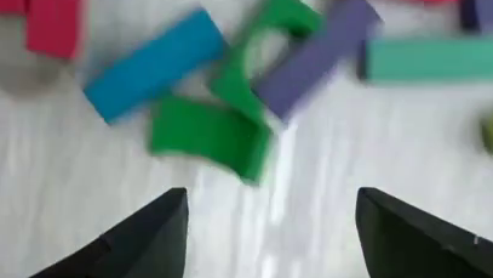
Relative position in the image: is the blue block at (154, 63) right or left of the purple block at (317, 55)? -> left
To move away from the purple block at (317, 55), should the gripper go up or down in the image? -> down
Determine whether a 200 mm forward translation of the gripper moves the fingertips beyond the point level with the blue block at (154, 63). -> yes
